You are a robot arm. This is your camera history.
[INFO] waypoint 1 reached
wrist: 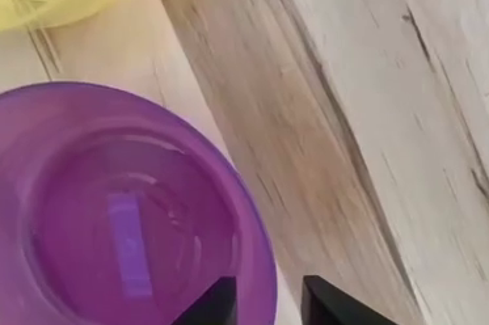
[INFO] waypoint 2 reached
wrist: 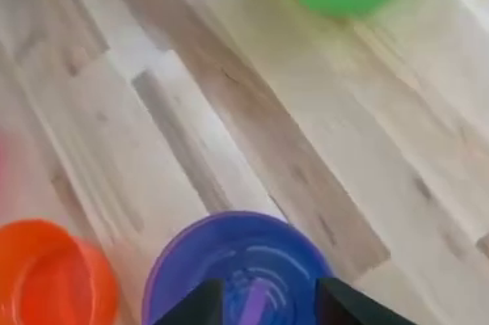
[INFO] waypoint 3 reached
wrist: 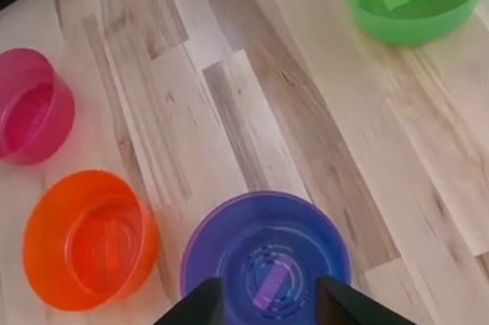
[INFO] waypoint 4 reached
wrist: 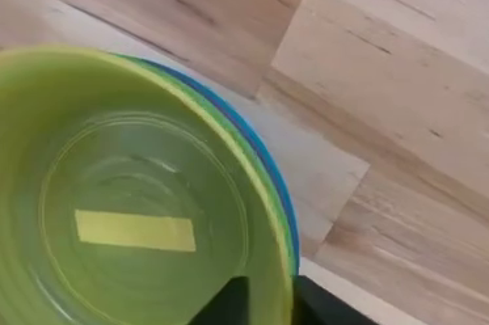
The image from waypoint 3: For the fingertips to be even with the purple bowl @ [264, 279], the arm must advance 20.0 centimeters.
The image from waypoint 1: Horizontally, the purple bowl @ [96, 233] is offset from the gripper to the left.
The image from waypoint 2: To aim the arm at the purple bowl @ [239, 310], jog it 0.7 centimeters left and 10.1 centimeters down.
